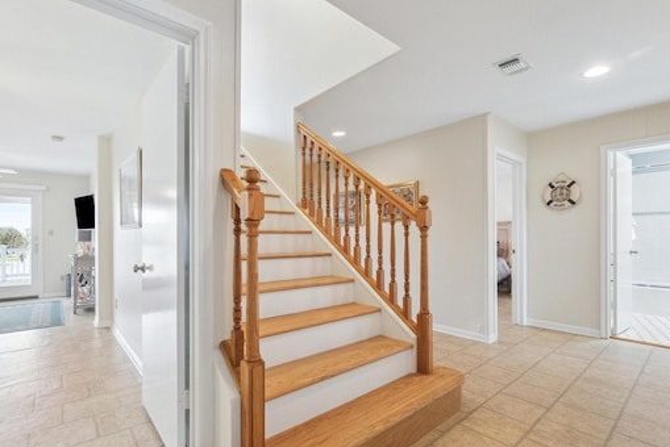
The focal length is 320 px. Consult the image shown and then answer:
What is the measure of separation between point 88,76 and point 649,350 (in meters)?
5.48

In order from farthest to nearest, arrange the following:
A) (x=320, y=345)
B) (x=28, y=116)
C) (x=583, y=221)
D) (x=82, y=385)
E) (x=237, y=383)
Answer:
(x=583, y=221), (x=28, y=116), (x=82, y=385), (x=320, y=345), (x=237, y=383)

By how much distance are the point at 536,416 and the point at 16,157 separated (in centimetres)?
707

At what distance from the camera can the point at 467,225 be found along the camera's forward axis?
3.66 meters

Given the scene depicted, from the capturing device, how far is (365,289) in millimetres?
2416

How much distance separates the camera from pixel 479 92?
3.09 m

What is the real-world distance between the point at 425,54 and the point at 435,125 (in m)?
1.57

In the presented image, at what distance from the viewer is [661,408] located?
2.13 m

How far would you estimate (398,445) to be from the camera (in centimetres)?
159

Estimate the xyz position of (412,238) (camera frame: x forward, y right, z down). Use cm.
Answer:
(419, 96, 21)

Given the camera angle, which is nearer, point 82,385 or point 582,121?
point 82,385

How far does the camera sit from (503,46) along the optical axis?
7.86 feet

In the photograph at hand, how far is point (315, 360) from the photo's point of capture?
175 centimetres

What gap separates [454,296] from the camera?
372cm

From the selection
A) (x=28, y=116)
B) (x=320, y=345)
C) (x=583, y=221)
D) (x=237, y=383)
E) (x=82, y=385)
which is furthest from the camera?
(x=583, y=221)

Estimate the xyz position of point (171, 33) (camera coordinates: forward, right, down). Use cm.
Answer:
(142, -72, -83)

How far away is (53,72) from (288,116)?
199cm

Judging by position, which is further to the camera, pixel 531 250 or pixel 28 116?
pixel 531 250

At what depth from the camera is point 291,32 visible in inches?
97.6

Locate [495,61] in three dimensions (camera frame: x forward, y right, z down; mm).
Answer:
(2582, 1191, -1213)

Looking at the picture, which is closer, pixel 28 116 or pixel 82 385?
pixel 82 385

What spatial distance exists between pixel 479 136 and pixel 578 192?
1325 mm

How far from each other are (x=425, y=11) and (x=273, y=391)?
222cm
